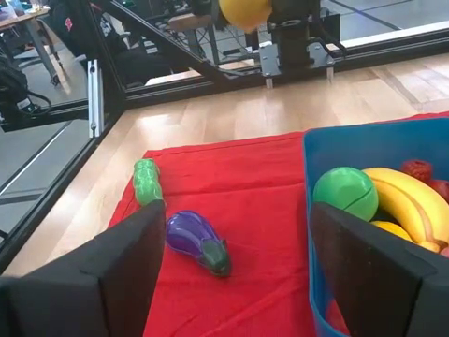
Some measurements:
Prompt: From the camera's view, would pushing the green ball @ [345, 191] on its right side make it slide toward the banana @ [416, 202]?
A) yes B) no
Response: B

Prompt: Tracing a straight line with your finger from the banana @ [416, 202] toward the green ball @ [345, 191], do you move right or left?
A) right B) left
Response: B

